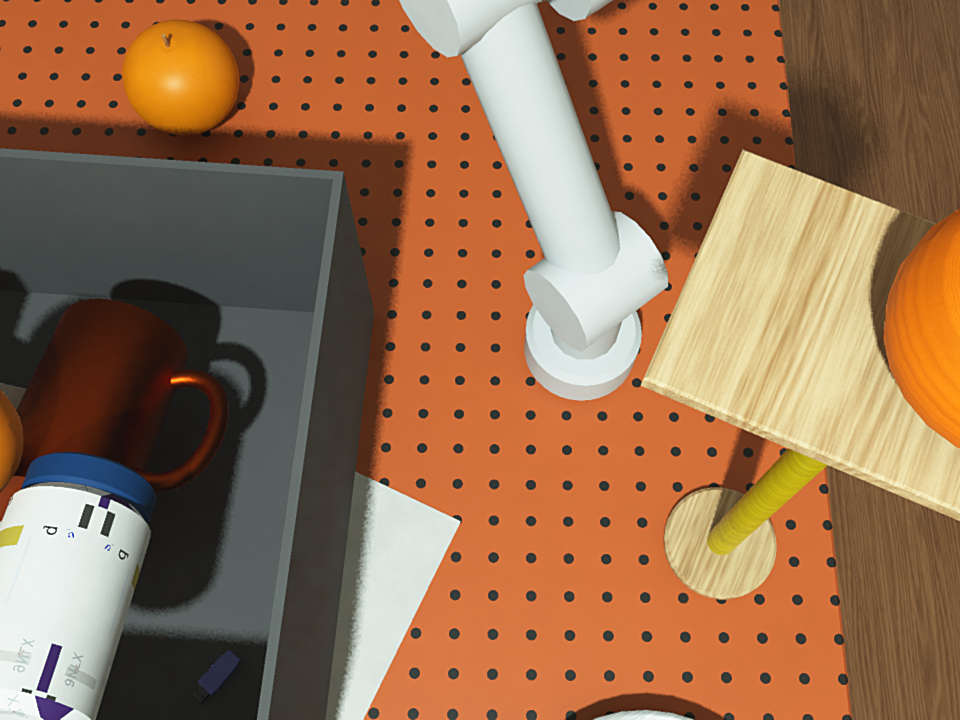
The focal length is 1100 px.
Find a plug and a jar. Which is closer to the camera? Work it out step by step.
Plug: at (216, 676), depth ≈ 60.2 cm
Jar: at (68, 582), depth ≈ 45.5 cm
Compare the depths: 45.5 < 60.2
Closer: jar
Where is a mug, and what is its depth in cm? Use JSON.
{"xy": [113, 393], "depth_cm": 55.9}
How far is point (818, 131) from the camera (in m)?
1.547
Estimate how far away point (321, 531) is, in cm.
54.1
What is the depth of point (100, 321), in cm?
57.9
